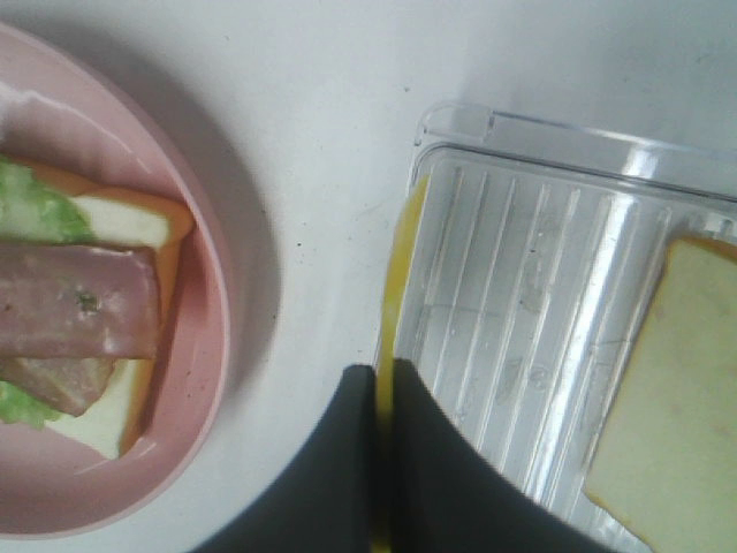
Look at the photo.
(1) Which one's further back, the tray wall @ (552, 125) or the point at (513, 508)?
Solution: The tray wall @ (552, 125).
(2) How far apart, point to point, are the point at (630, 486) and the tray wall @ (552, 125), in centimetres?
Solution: 14 centimetres.
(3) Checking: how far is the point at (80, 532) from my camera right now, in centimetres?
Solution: 24 centimetres.
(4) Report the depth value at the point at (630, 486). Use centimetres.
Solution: 21 centimetres.
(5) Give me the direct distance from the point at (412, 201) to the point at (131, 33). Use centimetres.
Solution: 12 centimetres.
